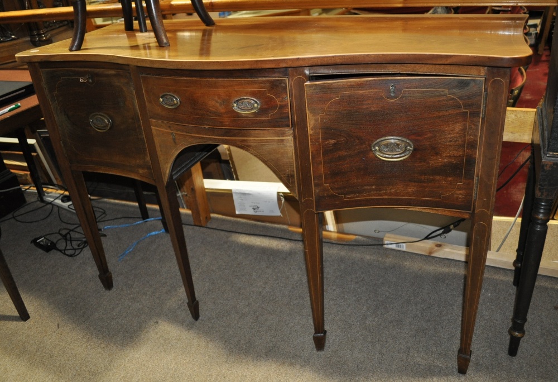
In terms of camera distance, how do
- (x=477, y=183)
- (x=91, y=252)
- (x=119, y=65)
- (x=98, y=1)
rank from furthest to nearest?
(x=98, y=1) → (x=91, y=252) → (x=119, y=65) → (x=477, y=183)

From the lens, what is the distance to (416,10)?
260 centimetres

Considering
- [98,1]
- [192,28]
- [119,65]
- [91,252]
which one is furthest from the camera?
[98,1]

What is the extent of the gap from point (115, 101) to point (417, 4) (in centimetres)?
85

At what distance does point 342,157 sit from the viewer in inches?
40.1

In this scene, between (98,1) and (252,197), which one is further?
(98,1)

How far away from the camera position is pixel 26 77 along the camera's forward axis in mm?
1725

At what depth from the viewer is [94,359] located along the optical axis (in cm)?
141

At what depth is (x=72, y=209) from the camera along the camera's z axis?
215 centimetres

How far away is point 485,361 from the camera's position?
1.27 m

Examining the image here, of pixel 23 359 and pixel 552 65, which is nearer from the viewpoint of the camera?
pixel 552 65

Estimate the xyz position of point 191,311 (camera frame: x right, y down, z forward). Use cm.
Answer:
(-27, 36, 150)

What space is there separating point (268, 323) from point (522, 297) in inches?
27.4

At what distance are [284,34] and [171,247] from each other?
1.01m

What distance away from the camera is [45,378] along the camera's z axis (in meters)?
1.37

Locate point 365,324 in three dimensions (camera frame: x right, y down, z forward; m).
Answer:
(0.25, 0.39, 1.43)

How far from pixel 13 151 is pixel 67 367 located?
140 centimetres

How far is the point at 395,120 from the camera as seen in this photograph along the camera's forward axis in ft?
3.10

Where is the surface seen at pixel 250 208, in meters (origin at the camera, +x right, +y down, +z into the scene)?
(-0.11, 0.07, 1.94)

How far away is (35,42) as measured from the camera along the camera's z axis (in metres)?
2.31

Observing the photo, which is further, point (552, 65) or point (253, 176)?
point (253, 176)

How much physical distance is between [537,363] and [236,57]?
105 centimetres

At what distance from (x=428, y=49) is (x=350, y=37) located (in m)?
0.22
